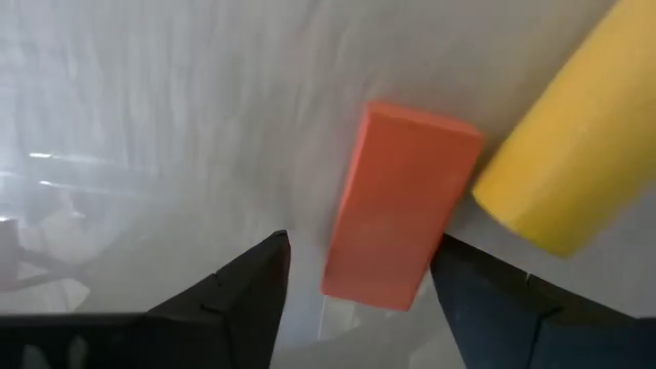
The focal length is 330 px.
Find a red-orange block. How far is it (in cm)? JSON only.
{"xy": [400, 217], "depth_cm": 8.8}
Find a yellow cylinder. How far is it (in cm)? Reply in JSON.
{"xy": [574, 154], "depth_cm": 7.0}
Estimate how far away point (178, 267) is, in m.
0.12
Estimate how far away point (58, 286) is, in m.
0.13
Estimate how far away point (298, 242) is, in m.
0.12
